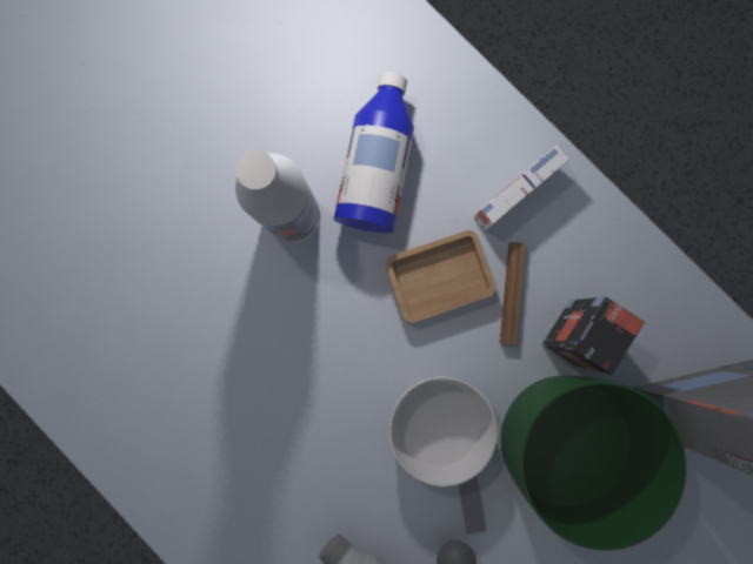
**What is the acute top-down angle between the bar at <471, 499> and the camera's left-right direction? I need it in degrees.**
81 degrees

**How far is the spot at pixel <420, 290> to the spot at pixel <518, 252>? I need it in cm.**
11.1 centimetres

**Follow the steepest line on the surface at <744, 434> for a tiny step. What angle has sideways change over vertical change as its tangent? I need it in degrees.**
0 degrees

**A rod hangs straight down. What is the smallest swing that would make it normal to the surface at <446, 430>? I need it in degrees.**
0 degrees

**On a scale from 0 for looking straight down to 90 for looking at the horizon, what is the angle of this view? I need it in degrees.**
4 degrees

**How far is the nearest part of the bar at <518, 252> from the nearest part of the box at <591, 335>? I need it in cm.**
3.0 centimetres

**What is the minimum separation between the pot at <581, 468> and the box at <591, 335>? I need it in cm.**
0.7 centimetres

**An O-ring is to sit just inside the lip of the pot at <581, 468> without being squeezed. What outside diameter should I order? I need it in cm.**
14.1 centimetres

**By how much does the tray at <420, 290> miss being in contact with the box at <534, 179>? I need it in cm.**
1.4 centimetres

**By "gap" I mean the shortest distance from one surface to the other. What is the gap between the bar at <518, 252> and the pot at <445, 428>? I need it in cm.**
5.8 centimetres

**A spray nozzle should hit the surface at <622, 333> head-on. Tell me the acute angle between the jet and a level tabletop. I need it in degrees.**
90 degrees

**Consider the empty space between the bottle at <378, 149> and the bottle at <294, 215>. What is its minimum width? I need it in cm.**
1.7 centimetres

